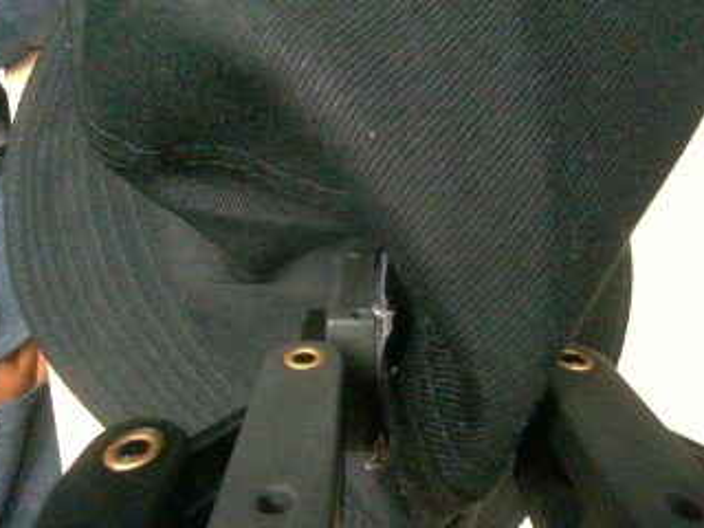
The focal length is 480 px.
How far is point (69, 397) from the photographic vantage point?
351mm

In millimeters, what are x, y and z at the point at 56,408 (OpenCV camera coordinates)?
(-215, 105, 351)

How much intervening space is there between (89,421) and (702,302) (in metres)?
0.47

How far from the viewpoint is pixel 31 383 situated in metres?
0.38

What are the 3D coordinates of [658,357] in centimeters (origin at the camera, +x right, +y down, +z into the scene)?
(23.3, 7.1, 35.5)

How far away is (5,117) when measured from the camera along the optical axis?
1.761 feet

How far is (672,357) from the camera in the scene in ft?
1.17

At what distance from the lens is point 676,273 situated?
366mm

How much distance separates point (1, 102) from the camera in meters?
0.53

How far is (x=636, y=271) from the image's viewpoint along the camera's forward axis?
36.7 centimetres

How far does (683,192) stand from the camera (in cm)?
37.8

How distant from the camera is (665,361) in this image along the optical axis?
1.164 ft

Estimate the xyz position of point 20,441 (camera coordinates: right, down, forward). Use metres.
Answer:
(-0.245, 0.131, 0.357)
